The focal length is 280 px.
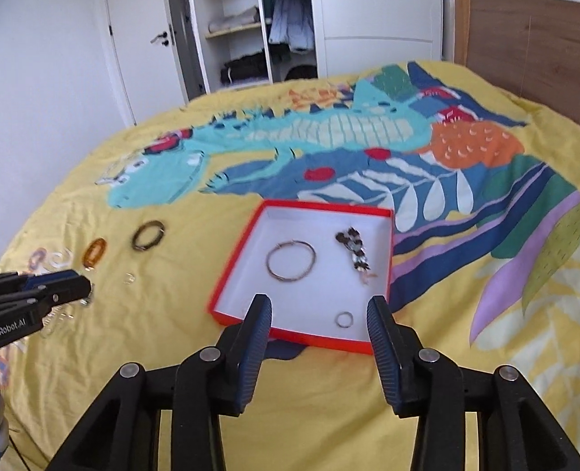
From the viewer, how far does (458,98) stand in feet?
1.986

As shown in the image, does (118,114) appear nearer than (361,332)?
No

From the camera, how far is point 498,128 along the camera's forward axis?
417mm

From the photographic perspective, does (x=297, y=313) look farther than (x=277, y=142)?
No

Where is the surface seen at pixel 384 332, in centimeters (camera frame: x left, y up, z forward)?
(-3.2, -3.4, 8.9)

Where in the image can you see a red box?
(313,339)

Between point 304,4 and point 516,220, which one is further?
point 304,4

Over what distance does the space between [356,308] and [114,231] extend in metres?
0.524

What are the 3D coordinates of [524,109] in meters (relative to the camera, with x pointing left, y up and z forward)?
(-0.619, 0.346, 0.485)

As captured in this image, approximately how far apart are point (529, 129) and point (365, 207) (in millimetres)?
401

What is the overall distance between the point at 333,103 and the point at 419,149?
0.394 metres

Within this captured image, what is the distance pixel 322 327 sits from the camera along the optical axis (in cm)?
31.3

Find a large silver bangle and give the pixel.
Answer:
(291, 267)

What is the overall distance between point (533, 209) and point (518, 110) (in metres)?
0.429

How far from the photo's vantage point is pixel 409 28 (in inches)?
43.86

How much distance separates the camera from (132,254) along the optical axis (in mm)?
464

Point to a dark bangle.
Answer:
(148, 235)

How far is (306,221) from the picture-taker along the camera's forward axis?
0.440 meters

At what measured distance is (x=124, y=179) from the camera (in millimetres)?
709

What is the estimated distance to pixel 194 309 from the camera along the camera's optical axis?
35.7 centimetres
